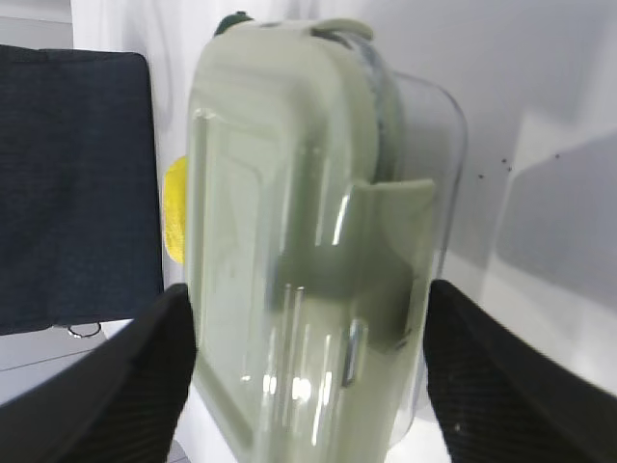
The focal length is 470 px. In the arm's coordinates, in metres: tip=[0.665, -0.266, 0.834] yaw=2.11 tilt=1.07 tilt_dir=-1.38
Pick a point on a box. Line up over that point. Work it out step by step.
Box: at (290, 251)
Spot straight below the gripper: (306, 313)
Gap right in the image ≈ 0.017 m, ignoring height (the point only appears left of the landing spot because of the viewpoint)
Gap up in the image ≈ 0.020 m
Image right, in the arm's axes = (cos(yaw), sin(yaw)) = (cos(2.11), sin(2.11)) = (-0.513, 0.858)
Image up, in the arm's axes = (-sin(yaw), cos(yaw)) = (-0.858, -0.513)
Move = gap right * image right + gap up * image up = 0.017 * (-0.513, 0.858) + 0.020 * (-0.858, -0.513) = (-0.026, 0.004) m
Goal = tip + move = (0.665, -0.266) + (-0.026, 0.004) = (0.639, -0.262) m
Distance to move = sqrt((-0.026)^2 + 0.004^2) = 0.026 m
Lined up before the move (within 0.02 m)? 0.026 >= 0.02, so no
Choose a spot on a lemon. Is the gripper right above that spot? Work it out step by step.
Lemon: at (174, 220)
Spot straight below the gripper: (306, 313)
Gap right in the image ≈ -0.146 m
Gap up in the image ≈ 0.007 m
Image right, in the arm's axes = (cos(yaw), sin(yaw)) = (cos(2.11), sin(2.11)) = (-0.513, 0.858)
Image up, in the arm's axes = (-sin(yaw), cos(yaw)) = (-0.858, -0.513)
Move = gap right * image right + gap up * image up = -0.146 * (-0.513, 0.858) + 0.007 * (-0.858, -0.513) = (0.069, -0.129) m
Goal = tip + move = (0.665, -0.266) + (0.069, -0.129) = (0.734, -0.395) m
Distance to move = sqrt(0.069^2 + (-0.129)^2) = 0.146 m
Lined up (within 0.02 m)? 0.146 >= 0.02, so no
